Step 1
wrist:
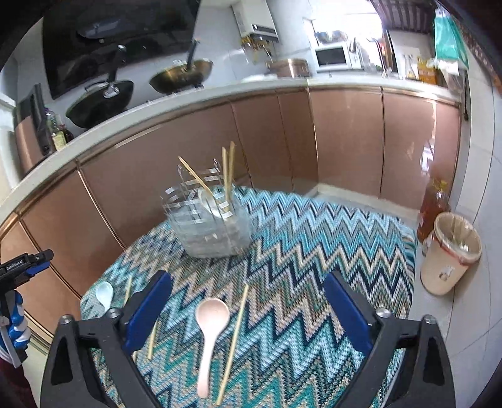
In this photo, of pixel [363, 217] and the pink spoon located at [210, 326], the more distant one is pixel [363, 217].
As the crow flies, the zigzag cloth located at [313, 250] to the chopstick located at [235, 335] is 20 cm.
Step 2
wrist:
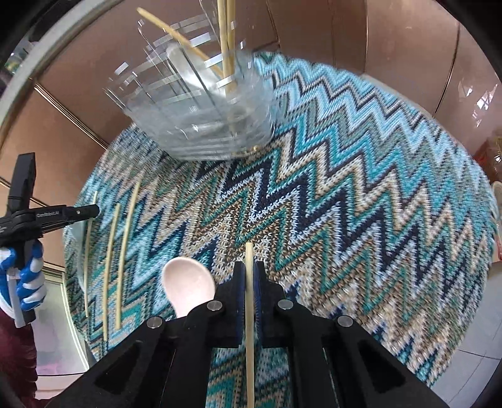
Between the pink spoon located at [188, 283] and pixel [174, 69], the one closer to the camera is pixel [174, 69].
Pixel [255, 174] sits 19 cm from the camera.
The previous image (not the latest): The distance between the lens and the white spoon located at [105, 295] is 32 cm.
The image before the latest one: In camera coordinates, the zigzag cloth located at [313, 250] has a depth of 33 cm.
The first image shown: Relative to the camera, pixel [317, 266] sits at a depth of 30 cm.
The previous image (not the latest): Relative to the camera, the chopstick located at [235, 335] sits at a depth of 23 cm.
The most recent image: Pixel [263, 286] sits 9 cm from the camera.
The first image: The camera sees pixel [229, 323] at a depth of 25 cm.
